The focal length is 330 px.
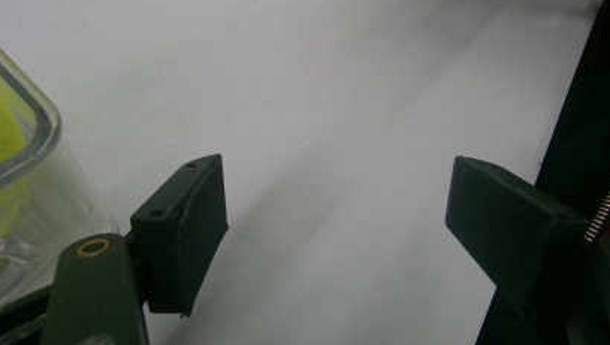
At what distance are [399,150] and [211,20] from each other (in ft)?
0.413

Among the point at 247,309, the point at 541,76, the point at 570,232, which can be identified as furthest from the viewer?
the point at 541,76

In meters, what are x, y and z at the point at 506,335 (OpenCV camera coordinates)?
(0.094, 0.076, 0.150)

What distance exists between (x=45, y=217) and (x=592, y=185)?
0.910 ft

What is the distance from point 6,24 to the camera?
5.65 inches

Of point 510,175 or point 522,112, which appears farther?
point 522,112

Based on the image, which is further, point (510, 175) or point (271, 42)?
point (271, 42)

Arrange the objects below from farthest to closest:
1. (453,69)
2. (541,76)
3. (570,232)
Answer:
(541,76)
(453,69)
(570,232)

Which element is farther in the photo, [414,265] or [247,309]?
[414,265]

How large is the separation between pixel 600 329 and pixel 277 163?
4.71 inches

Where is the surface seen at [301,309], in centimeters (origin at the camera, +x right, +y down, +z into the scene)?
(-0.2, 5.5, 13.0)

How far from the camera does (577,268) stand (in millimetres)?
68

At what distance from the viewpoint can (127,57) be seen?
154mm

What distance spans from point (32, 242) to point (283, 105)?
0.117 m

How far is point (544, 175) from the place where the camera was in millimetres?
202

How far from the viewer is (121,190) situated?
0.423 ft

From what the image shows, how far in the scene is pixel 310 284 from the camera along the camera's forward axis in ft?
0.443

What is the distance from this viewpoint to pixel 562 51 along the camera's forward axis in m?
0.271

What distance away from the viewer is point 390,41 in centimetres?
21.3

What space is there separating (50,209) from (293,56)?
0.136m

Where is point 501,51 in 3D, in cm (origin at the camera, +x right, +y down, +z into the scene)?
(15.0, -9.2, 24.6)

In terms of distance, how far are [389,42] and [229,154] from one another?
0.135 m

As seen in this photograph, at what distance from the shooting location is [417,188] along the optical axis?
17.1 centimetres
